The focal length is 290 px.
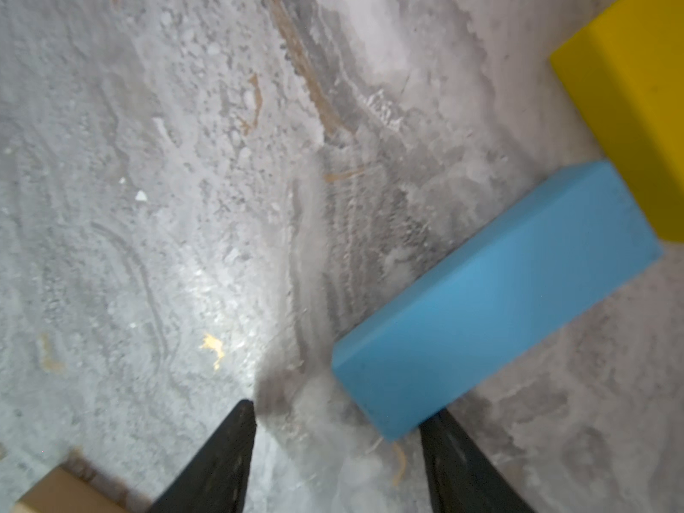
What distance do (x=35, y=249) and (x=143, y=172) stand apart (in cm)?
4.7

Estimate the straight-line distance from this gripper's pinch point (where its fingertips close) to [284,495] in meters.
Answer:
0.038

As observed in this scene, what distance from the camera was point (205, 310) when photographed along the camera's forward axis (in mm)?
96

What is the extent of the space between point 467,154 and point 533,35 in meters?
0.033

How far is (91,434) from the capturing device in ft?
0.346

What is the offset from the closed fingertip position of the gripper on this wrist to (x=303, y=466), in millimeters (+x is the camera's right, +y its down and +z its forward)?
(-13, 19, 6)

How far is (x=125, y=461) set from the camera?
0.349 feet

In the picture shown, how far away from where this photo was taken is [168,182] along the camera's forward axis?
90mm

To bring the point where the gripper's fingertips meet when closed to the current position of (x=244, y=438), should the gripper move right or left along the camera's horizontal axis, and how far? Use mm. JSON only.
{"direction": "left", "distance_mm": 29}

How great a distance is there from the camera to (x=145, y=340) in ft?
0.323

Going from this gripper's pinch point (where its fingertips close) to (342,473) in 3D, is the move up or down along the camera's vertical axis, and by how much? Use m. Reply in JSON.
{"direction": "down", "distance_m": 0.021}

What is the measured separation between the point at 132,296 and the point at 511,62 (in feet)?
0.441

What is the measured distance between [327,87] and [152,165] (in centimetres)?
5.9

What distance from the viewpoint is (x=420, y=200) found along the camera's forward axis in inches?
3.40

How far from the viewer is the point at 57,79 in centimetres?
8.7

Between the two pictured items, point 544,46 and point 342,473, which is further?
point 342,473

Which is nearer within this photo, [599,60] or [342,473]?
[599,60]

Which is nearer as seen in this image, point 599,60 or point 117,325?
point 599,60

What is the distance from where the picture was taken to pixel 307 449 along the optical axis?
101 millimetres

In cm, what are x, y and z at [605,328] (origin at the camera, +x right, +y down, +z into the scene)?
(8.1, 2.0, 8.9)

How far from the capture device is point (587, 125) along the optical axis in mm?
81

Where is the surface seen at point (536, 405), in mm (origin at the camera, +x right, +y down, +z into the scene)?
(63, 45, 94)

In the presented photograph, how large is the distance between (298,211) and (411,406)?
0.204ft

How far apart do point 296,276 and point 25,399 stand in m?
0.111

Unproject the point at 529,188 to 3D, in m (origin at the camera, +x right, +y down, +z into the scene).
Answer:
(0.055, -0.019, 0.084)
